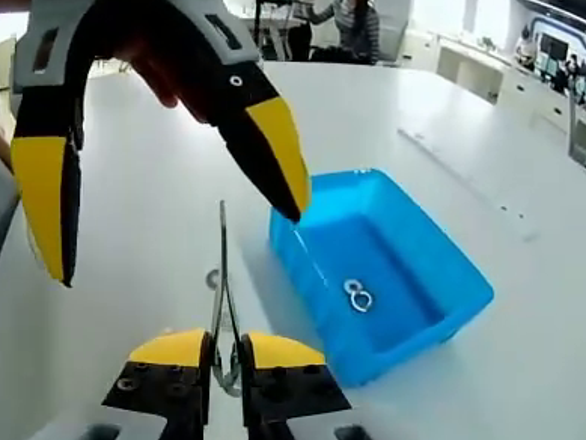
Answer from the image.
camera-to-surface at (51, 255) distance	0.079 m
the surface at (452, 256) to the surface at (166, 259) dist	0.230 m
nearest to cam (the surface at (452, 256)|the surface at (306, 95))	The surface at (452, 256)
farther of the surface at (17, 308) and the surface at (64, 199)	The surface at (17, 308)
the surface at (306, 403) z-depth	0.070 m
